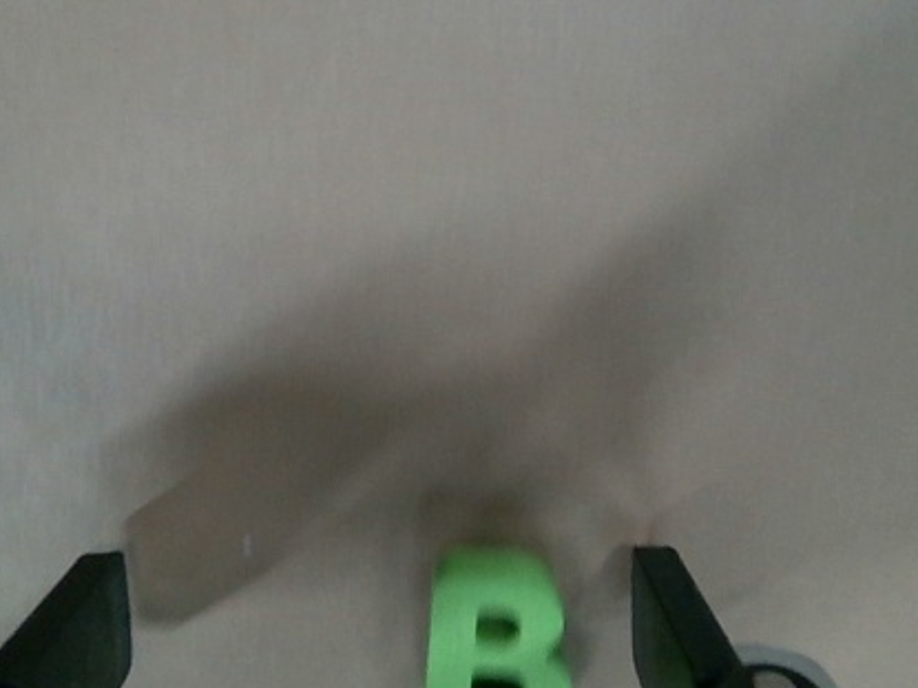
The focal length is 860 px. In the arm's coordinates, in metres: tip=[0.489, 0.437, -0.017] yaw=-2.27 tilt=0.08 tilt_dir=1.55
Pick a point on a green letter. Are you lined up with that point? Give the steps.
Green letter: at (498, 675)
Where the gripper would land: (380, 565)
Offset right in the picture ≈ 0.022 m
Offset up in the picture ≈ -0.013 m
Picture right, in the arm's axes = (cos(yaw), sin(yaw)) = (cos(-2.27), sin(-2.27)) = (-0.644, -0.765)
Picture up, in the arm's axes = (-sin(yaw), cos(yaw)) = (0.765, -0.644)
Move = offset right · picture right + offset up · picture up = 0.022 · (-0.644, -0.765) + (-0.013) · (0.765, -0.644) = (-0.024, -0.008) m
New position = tip + move = (0.489, 0.437) + (-0.024, -0.008) = (0.465, 0.429) m
Length of the move = √((-0.024)² + (-0.008)²) = 0.025 m
Lined up (within 0.02 m)? 0.025 ≥ 0.02, so no
